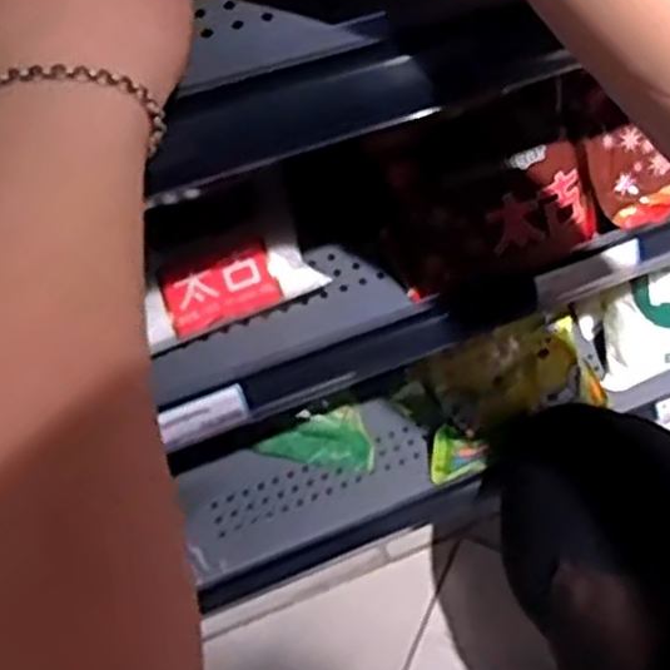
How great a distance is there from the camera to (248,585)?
31.41 inches

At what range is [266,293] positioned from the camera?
58.9cm

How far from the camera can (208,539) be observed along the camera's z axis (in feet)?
2.631

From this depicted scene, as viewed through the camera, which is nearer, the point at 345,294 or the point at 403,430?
the point at 345,294

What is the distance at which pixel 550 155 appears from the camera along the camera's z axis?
56.5 cm

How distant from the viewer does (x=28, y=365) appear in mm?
245

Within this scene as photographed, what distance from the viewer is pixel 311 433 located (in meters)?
0.826

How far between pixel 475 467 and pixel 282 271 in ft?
0.975

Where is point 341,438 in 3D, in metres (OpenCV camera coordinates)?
(0.008, 0.085, 0.823)

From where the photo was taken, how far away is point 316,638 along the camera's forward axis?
0.932m

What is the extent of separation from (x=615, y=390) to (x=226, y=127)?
52.5cm

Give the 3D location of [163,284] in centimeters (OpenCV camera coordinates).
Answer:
(-10.0, -3.2, 59.2)

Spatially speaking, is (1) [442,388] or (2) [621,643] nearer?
(2) [621,643]

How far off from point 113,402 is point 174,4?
6.39 inches

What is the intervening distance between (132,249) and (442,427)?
534 millimetres

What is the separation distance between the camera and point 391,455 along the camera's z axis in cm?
82.5

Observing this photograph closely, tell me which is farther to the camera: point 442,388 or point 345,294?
point 442,388

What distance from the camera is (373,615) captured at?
0.935 meters

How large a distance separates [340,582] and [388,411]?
0.663 feet

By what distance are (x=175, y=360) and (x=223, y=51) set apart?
0.251 m

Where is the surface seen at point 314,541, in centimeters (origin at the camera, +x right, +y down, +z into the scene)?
(-1.2, 16.3, 80.4)
